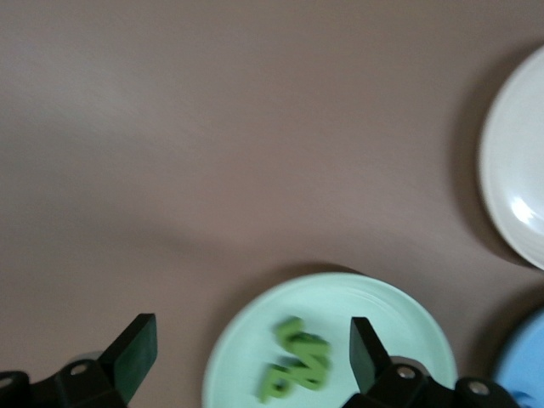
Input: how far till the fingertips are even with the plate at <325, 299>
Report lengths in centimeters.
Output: That'd be 10.4 cm.
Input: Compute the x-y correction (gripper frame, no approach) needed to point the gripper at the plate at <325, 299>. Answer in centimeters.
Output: The gripper should go 5.2 cm to the right and 2.2 cm down.
